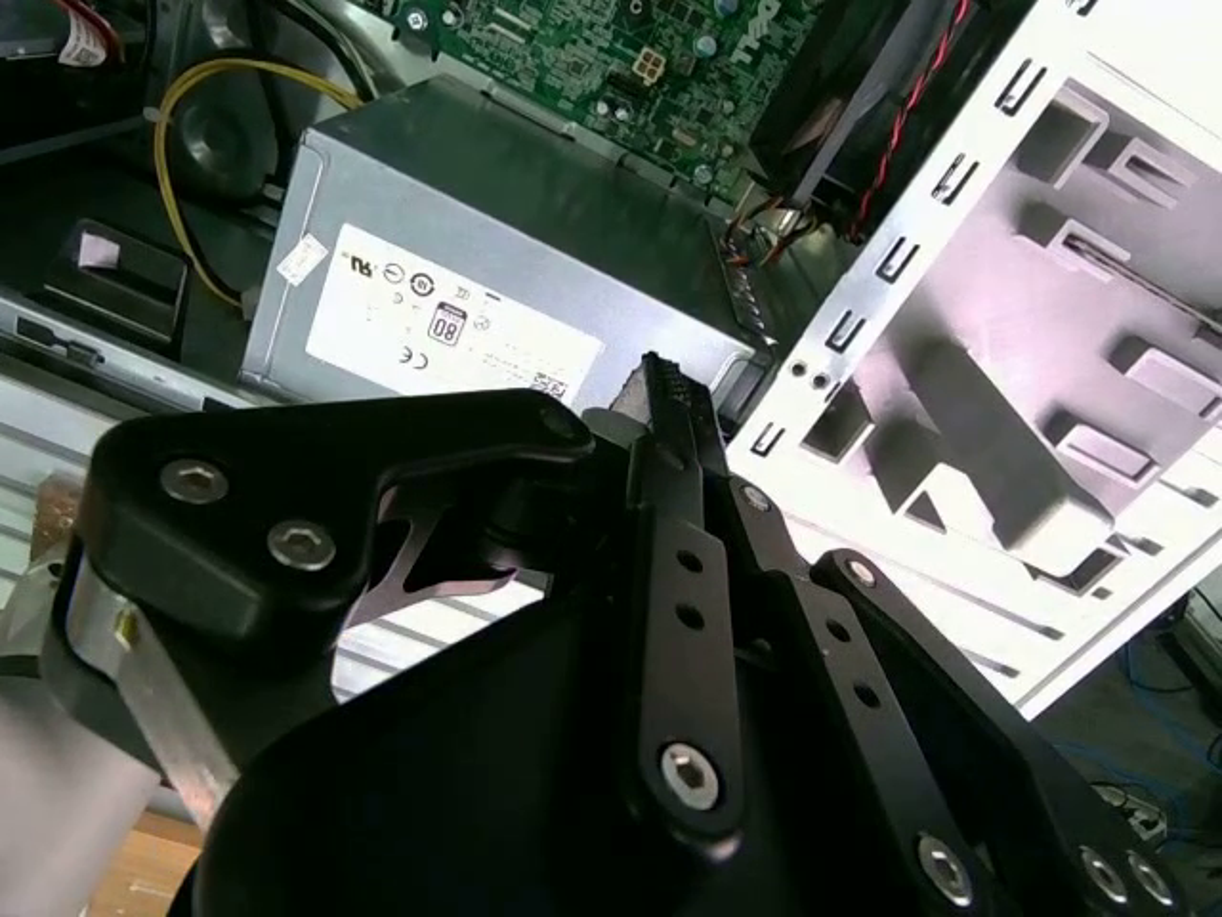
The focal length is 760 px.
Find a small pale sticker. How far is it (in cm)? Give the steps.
Position in the image: (405, 323)
Edges: (325, 287), (574, 400)
Size in pixels = sqrt((574 - 325)**2 + (400 - 287)**2) = 273 px
Real size ~ 7.7 cm
Depth = focal length * real size / size in pixels = 760 * 7.7 / 273 = 21.4 cm
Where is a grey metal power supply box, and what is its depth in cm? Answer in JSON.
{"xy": [464, 249], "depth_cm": 20.5}
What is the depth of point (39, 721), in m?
0.387
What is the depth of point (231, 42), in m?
0.314
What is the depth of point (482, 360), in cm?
22.2
